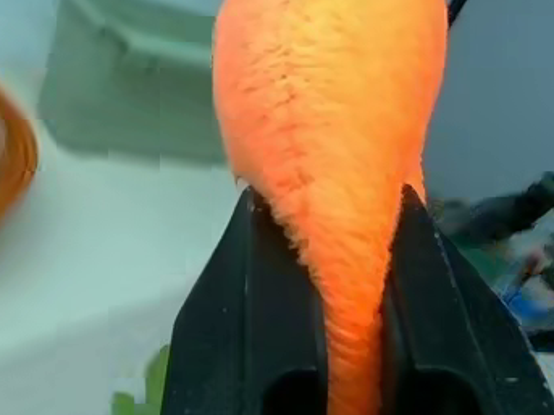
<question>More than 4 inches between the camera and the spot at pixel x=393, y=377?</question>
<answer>No</answer>
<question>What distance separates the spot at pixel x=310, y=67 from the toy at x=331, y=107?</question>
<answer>Estimated: 0.2 inches.</answer>
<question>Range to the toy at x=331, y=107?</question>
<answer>2.7 inches, roughly.</answer>
